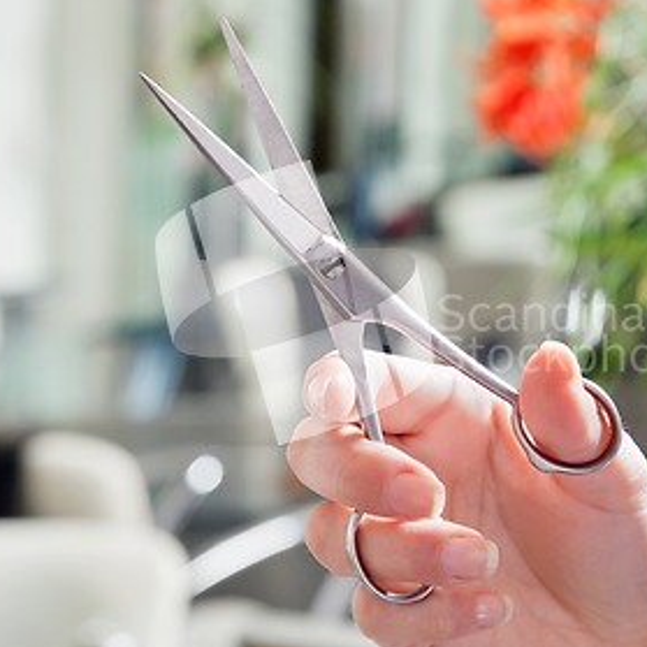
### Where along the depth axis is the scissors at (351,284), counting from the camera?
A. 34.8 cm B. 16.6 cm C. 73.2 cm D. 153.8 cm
C

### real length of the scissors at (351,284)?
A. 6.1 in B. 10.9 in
A

